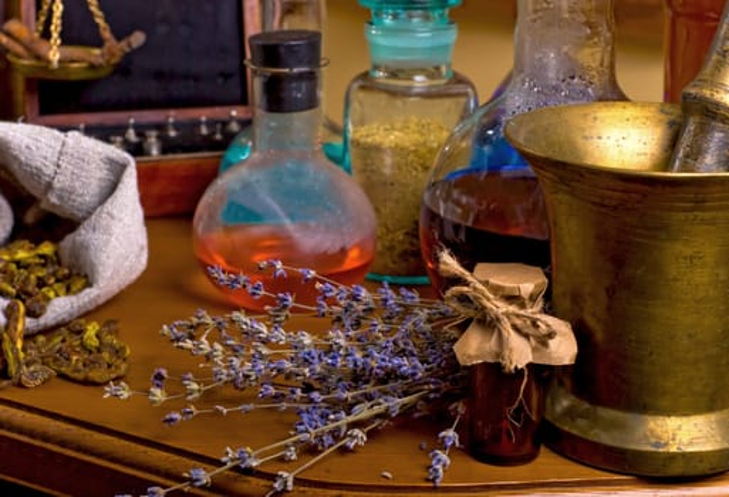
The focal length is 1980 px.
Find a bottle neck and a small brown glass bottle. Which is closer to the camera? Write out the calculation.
Bottle neck: pixel (411, 44), depth ≈ 98.6 cm
Small brown glass bottle: pixel (506, 413), depth ≈ 79.0 cm
Depths: 79.0 < 98.6
Answer: small brown glass bottle
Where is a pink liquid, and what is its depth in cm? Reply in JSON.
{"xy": [286, 250], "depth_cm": 95.0}
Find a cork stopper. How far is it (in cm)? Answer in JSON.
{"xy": [287, 68], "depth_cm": 91.6}
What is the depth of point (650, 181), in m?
0.74
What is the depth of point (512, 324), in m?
0.78
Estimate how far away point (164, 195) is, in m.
1.10
